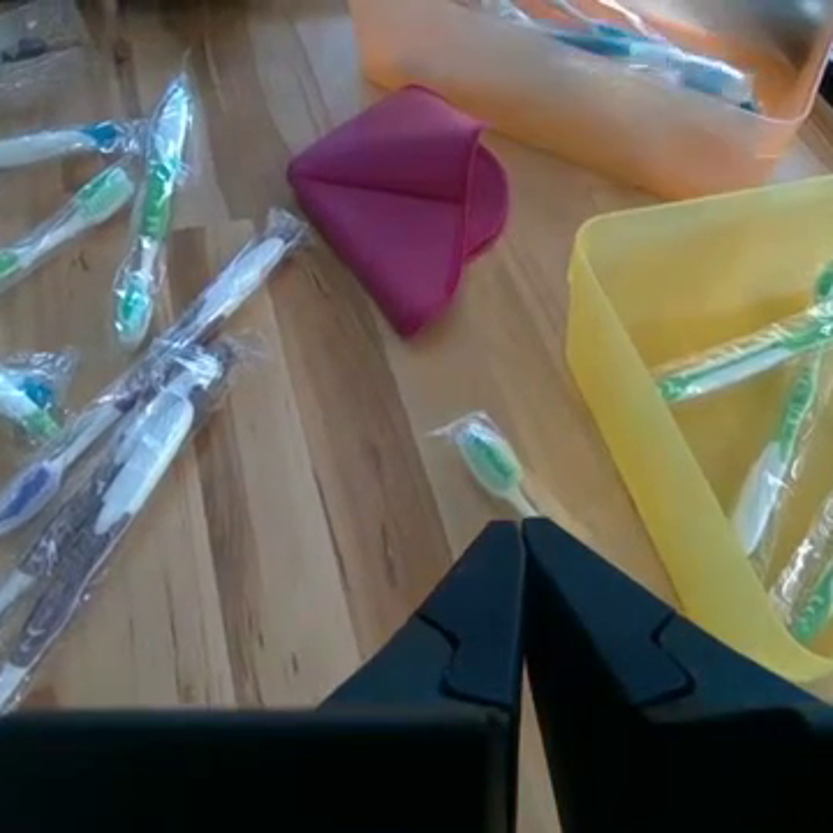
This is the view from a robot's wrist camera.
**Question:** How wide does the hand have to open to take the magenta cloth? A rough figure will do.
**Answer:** about 9cm

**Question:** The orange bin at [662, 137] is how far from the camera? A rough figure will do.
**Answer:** about 38cm

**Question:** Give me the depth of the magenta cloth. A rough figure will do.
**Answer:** about 37cm

